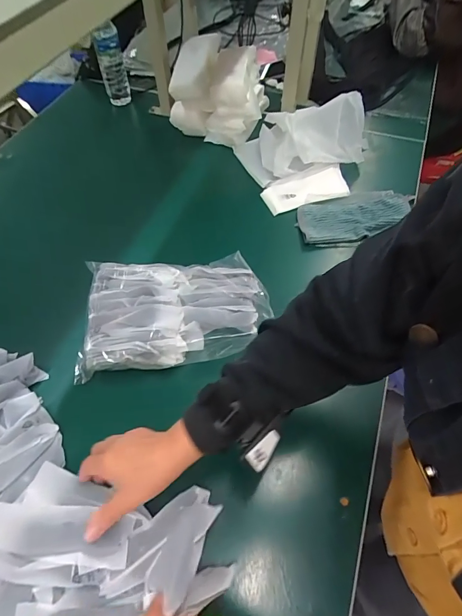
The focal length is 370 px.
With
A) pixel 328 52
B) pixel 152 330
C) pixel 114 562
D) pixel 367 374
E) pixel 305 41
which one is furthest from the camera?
pixel 328 52

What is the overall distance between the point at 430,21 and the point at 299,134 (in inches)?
24.29

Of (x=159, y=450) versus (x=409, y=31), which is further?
(x=409, y=31)

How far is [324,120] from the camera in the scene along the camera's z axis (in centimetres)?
78.3

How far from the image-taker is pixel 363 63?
1.04 metres

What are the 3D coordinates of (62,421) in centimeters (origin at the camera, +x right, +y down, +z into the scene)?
(-26.5, 17.9, 57.6)

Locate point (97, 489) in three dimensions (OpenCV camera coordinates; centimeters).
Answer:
(-16.4, 22.3, 45.0)

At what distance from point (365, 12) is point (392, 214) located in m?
1.02

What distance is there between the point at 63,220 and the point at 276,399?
90.6 centimetres

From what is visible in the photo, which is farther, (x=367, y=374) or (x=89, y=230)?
(x=89, y=230)

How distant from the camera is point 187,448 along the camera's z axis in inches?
15.37

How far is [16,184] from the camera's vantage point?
3.021 ft

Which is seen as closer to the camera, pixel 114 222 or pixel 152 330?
pixel 152 330

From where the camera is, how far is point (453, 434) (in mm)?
224

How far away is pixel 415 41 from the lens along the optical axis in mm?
1037

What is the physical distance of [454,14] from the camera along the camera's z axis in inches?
38.89

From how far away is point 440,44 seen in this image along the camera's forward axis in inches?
40.52

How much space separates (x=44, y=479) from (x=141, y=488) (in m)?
0.15

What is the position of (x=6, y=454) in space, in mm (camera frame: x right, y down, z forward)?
(-285, 186, 465)

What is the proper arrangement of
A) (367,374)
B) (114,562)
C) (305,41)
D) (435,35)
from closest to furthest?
(367,374)
(114,562)
(305,41)
(435,35)

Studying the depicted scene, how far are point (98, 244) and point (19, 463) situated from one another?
0.80 metres

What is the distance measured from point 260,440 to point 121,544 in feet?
0.69

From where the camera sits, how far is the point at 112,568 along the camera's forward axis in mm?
415
